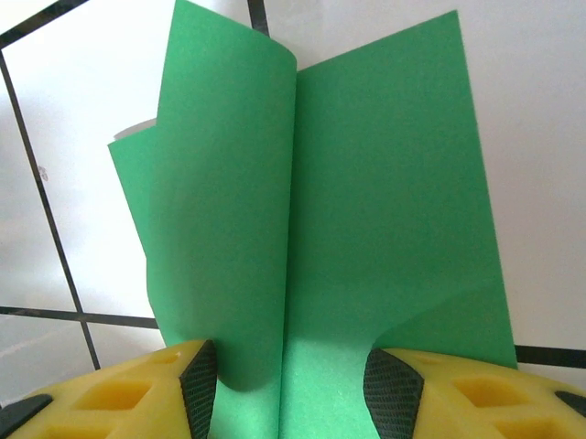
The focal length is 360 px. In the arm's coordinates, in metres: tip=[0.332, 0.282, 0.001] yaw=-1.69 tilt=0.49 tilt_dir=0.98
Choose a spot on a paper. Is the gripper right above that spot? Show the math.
Paper: at (375, 202)
Spot straight below the gripper: (309, 344)
Offset right in the image ≈ 0.017 m
Offset up in the image ≈ 0.040 m
Image right, in the arm's axes = (cos(yaw), sin(yaw)) = (cos(-1.69), sin(-1.69)) = (-0.119, -0.993)
Image up, in the arm's axes = (-sin(yaw), cos(yaw)) = (0.993, -0.119)
Move = offset right × image right + offset up × image up = 0.017 × (-0.119, -0.993) + 0.040 × (0.993, -0.119) = (0.038, -0.022) m
New position = tip + move = (0.332, 0.282) + (0.038, -0.022) = (0.370, 0.260) m
Distance to move = √(0.038² + (-0.022)²) = 0.044 m
Lined up (within 0.02 m)? 0.044 ≥ 0.02, so no
